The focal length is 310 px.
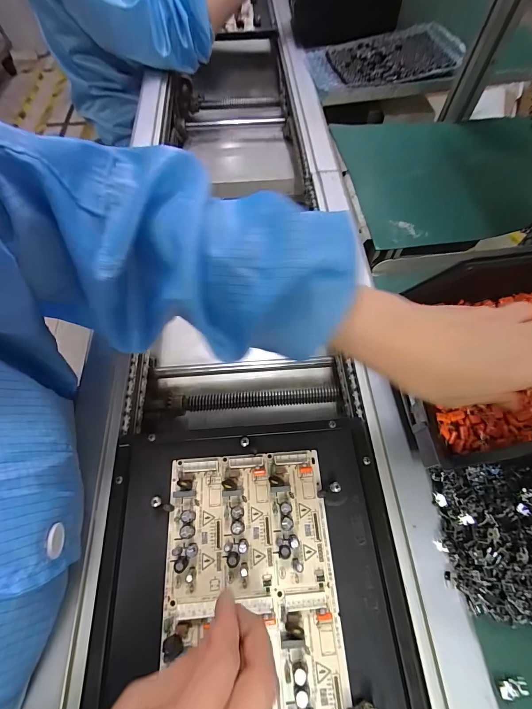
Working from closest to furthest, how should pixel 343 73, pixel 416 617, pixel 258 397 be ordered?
pixel 416 617
pixel 258 397
pixel 343 73

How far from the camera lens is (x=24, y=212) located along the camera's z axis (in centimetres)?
16.9

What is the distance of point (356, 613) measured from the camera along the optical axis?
0.793 feet

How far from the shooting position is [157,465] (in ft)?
0.951

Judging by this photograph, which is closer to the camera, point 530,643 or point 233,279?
point 233,279

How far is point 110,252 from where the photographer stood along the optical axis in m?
0.203

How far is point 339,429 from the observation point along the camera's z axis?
296mm

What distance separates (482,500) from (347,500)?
111 mm

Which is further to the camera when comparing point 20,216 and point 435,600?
point 435,600

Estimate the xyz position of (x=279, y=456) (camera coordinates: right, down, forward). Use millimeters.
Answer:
(13, 96, 292)

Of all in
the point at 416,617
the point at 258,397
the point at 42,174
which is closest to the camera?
the point at 42,174

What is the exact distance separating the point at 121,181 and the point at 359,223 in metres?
0.317

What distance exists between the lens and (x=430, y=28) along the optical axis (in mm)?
549

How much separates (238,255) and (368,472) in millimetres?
218

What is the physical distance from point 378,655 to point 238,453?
0.594 feet

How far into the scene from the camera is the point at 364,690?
220mm

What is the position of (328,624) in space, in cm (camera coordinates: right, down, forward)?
(4.8, 20.7, 23.8)

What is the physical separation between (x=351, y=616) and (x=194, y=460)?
0.579 feet

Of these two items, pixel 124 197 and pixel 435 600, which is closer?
pixel 124 197

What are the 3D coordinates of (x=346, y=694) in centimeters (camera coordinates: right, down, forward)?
(5.7, 24.0, 22.0)

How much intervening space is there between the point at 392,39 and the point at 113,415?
0.755 meters

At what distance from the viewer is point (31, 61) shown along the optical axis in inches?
65.91

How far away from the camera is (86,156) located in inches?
8.03
